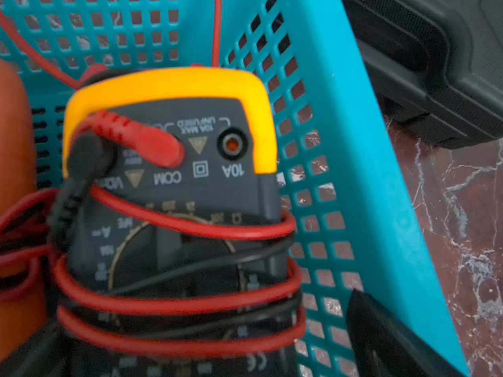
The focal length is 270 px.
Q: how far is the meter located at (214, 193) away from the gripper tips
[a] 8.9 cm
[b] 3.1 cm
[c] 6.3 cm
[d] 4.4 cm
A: d
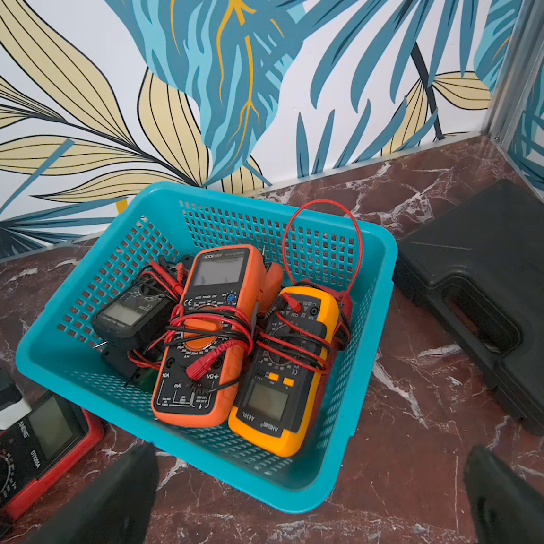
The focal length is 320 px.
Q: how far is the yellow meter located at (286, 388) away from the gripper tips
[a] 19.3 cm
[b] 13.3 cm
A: a
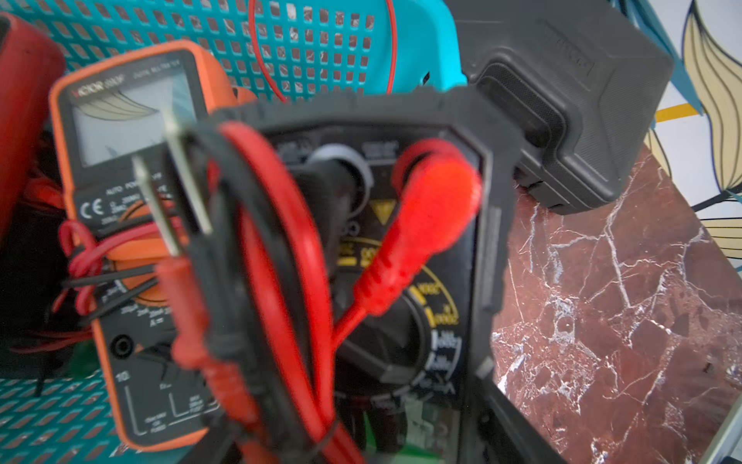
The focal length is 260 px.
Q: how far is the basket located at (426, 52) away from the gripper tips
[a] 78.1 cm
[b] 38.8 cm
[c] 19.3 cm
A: c
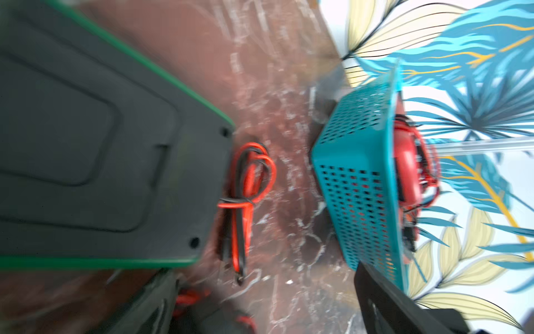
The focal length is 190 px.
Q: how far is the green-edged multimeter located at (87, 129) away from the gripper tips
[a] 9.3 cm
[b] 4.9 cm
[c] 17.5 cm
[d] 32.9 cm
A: a
